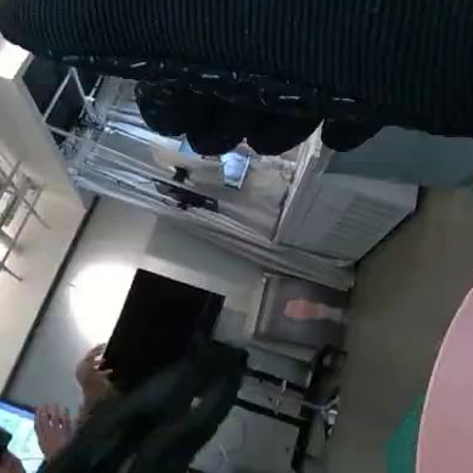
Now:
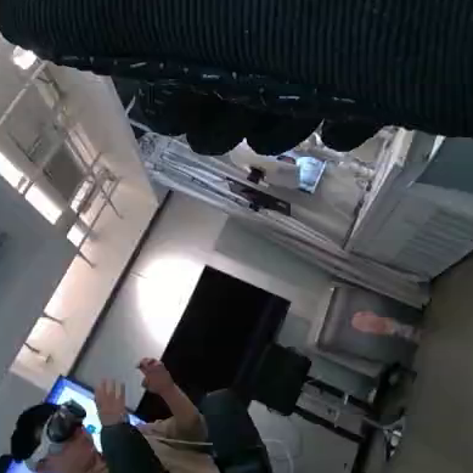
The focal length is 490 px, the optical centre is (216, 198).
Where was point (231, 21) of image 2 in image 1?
on the gripper
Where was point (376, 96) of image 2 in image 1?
on the gripper
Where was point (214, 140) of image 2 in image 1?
on the gripper
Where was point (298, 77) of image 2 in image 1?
on the gripper
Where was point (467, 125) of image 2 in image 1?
on the gripper
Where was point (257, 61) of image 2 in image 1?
on the gripper
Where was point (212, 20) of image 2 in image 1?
on the gripper
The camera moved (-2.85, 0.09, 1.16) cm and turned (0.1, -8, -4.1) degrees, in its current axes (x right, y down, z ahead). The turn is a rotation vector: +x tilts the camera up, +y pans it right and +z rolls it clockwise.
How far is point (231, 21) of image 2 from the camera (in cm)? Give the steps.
In image 1: it moves with the camera, so can't triangulate
Depth by eye: about 7.0 cm
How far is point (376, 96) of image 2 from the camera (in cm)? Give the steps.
In image 1: it moves with the camera, so can't triangulate
Depth by eye: about 6.8 cm
